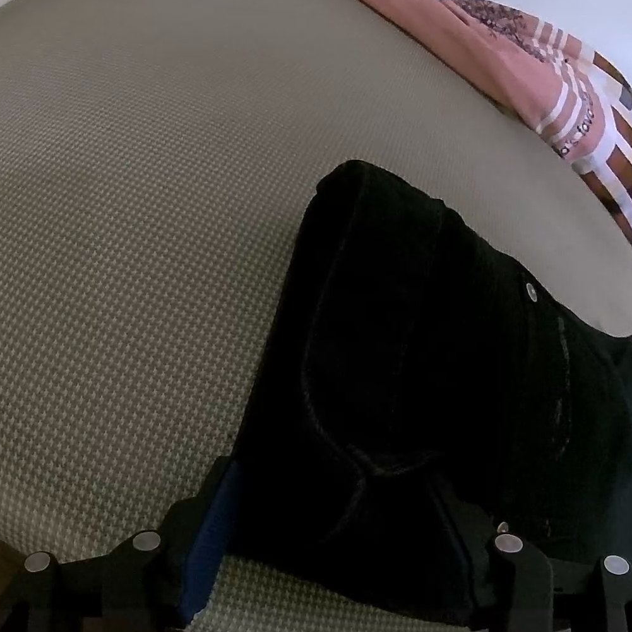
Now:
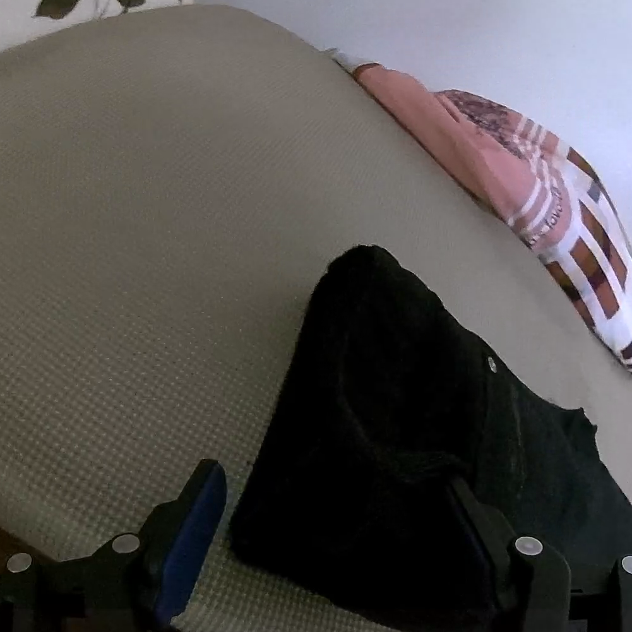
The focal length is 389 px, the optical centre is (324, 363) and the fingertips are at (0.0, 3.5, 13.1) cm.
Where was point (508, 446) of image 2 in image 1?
[553, 391]
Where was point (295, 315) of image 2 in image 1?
[286, 247]
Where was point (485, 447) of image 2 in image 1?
[526, 396]
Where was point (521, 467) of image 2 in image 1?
[568, 413]
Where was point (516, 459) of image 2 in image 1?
[562, 404]
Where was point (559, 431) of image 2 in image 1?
[609, 364]
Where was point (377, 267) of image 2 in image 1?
[368, 185]
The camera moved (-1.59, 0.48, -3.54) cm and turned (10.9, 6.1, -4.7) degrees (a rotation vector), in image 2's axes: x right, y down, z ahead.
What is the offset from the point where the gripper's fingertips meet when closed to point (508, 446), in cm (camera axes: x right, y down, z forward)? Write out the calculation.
Same point in image 1: (553, 391)
Lens distortion: too large to triangulate
Depth ≈ 20.1 cm
Right of the camera ≈ 10.5 cm
Down from the camera ≈ 4.8 cm
Offset = (right, down, depth) - fingertips = (10.5, 4.8, 20.1) - (0.0, 3.5, 13.1) = (10.5, 1.3, 7.0) cm
If I closed now, would that point be between the fingertips? no
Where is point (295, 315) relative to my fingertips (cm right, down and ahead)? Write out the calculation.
Same point in image 1: (286, 247)
Lens distortion: small
With the camera's turn undone = (286, 247) rotated by (-10.9, -6.1, 4.7) degrees = (252, 319)
Parallax in x = 252 - 295 = -43 px
Pixels from centre = 252 - 324 = -72 px
Depth = (focal length * move right - pixels from centre * move ahead) / parallax = (389 * (-1.59) - (-72) * (-3.54)) / (-43) = (-618.51 - 254.88) / (-43) = -873.39 / (-43) = 20.3 cm
Right of the camera = (x - centre x) * depth / focal length = (295 - 324) * 20.3 / 389 = -1.5 cm
Down from the camera = (y - centre y) * depth / focal length = (315 - 363) * 20.3 / 389 = -2.5 cm
Offset = (right, down, depth) - fingertips = (-1.5, -2.5, 20.3) - (0.0, 3.5, 13.1) = (-1.5, -6.0, 7.2) cm
If I closed now, would that point be between the fingertips? no
